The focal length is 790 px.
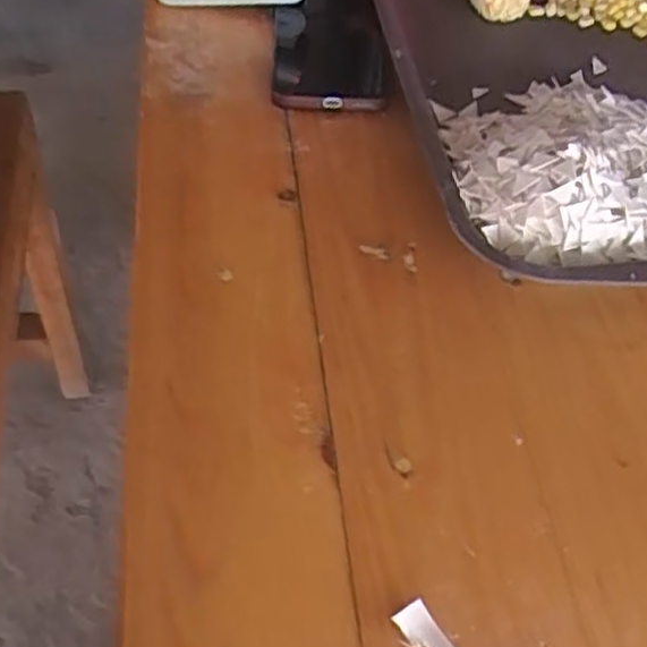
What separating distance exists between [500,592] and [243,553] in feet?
0.345

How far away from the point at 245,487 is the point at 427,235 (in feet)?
0.580

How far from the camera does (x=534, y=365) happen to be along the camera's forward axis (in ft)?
1.285

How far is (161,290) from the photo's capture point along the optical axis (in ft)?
1.332

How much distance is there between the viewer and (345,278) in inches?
16.39

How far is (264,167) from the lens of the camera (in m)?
0.463

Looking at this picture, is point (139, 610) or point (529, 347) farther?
point (529, 347)

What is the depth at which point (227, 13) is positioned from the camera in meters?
0.569

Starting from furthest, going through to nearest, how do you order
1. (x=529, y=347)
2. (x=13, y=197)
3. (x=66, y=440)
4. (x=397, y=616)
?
(x=66, y=440), (x=13, y=197), (x=529, y=347), (x=397, y=616)

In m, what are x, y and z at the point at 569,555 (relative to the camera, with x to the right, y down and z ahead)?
(0.104, 0.098, 0.333)

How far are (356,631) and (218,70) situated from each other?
1.203 feet

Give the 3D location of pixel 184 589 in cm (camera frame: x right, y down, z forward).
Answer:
(-5.4, 10.4, 31.6)

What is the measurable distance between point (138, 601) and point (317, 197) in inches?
9.61

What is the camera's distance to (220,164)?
464 mm

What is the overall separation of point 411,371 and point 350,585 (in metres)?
0.110

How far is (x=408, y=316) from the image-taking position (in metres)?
0.408

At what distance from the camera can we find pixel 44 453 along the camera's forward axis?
3.702 feet

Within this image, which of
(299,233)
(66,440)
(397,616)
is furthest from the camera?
(66,440)

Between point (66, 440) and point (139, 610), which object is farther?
point (66, 440)

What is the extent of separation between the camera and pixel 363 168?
1.561ft

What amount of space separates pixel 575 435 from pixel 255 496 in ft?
0.496

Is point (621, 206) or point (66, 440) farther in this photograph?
point (66, 440)

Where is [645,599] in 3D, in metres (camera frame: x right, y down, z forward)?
(0.132, 0.113, 0.324)
